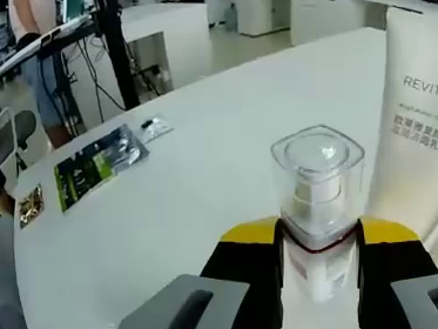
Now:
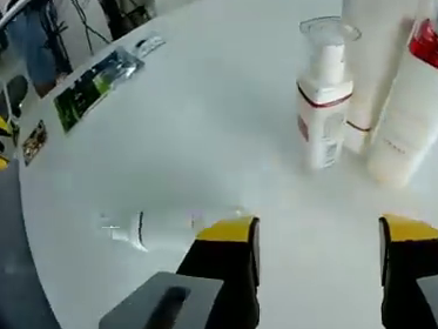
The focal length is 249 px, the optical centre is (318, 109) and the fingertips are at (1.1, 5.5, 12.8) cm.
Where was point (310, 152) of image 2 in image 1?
[312, 289]
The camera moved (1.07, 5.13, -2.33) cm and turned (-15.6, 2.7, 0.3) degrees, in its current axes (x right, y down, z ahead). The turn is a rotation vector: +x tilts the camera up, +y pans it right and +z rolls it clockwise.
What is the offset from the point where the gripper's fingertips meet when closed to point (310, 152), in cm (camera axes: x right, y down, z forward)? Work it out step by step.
Same point in image 1: (312, 289)
Lens distortion: too large to triangulate
Estimated depth ≈ 17.6 cm
Right of the camera = (x - centre x) × depth / focal length = (310 - 318) × 17.6 / 249 = -0.6 cm
Down from the camera = (y - centre y) × depth / focal length = (152 - 109) × 17.6 / 249 = 3.0 cm
From the fingertips = (right, down, depth) - fingertips = (-0.6, 3.0, 17.6) - (1.1, 5.5, 12.8) = (-1.7, -2.5, 4.8) cm
Between the fingers? no
